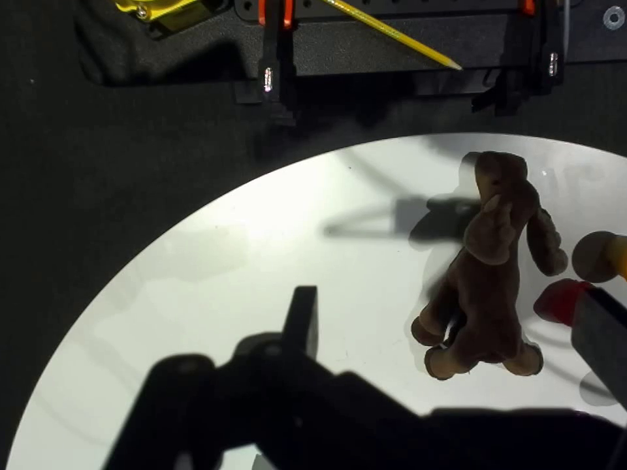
The brown plush animal at (490, 294) has a depth from the camera of 15.6 in.
The actual distance between the point at (548, 151) and the brown plush animal at (490, 294) is close to 6.1 in.
As the crow flies, the point at (623, 260) to the point at (586, 263) is 1.8 in.
The point at (548, 151) sits 17.3 in from the camera.
The estimated depth of the point at (349, 307) from the camera is 18.8 in.
The point at (586, 263) sits 17.8 in from the camera.
